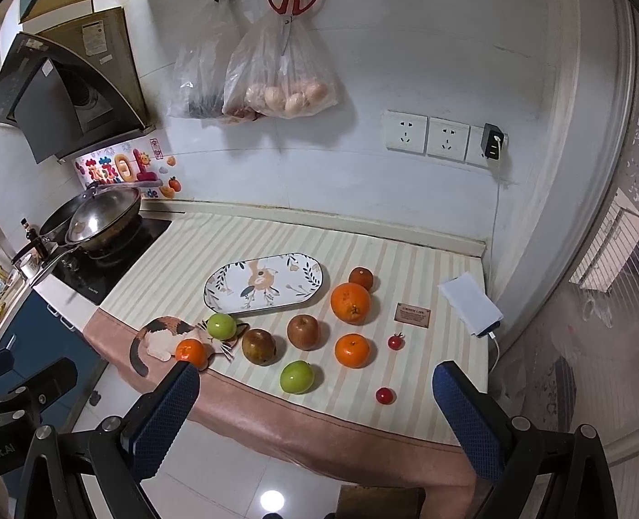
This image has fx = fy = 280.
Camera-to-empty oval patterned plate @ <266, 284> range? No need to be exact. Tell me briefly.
I'd say 63 centimeters.
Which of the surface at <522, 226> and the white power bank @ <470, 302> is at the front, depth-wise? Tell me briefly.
The surface at <522, 226> sits closer.
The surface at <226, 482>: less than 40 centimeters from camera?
No.
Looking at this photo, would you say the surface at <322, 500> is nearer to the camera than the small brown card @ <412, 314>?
No.
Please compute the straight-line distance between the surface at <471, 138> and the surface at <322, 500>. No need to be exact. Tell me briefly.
Looks like 128 centimeters.
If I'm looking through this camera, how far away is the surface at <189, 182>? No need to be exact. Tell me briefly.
Around 84 centimeters.
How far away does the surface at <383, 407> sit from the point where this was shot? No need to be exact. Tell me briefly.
Somewhere near 42 centimeters.
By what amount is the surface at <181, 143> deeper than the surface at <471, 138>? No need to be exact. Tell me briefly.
25 centimeters farther.
